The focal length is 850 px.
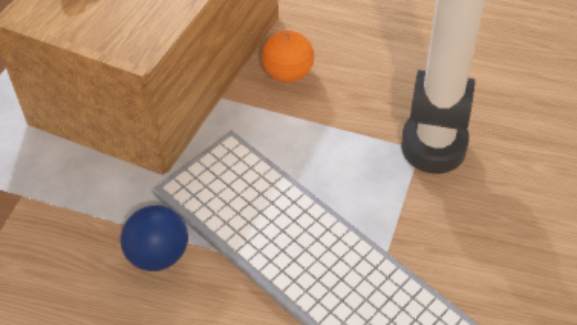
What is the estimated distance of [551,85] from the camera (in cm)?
118.8

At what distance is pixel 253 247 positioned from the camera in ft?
3.353

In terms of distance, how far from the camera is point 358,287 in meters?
0.983

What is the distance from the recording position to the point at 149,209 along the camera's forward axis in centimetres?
99.1

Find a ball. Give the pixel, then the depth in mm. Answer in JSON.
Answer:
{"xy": [153, 238], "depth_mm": 970}

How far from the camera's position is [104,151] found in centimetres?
112.3

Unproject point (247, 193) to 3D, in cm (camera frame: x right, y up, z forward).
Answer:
(-4.9, -3.8, 106.4)

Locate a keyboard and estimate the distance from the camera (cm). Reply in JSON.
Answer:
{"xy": [329, 278], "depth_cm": 99.1}

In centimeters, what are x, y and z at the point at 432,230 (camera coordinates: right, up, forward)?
(17.8, -8.5, 104.6)

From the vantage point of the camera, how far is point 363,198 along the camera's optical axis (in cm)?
107.6

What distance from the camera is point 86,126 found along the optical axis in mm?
1096

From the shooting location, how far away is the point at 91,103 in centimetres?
105.0

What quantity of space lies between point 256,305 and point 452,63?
353 mm

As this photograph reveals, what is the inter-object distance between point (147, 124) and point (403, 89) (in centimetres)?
36.6
